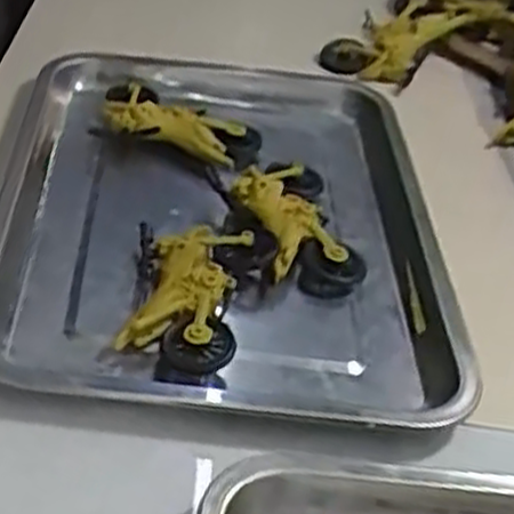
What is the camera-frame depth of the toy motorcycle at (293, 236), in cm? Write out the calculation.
Edges: (254, 164), (324, 298)
Real span parallel to the image plane ≈ 9.3 cm
Span in pixels = sqrt((324 - 254)^2 + (298 - 164)^2) = 151 px
Focal length ≈ 900 px
Distance = focal length * real span / span in pixels = 900 * 9.3 / 151 = 55.4 cm
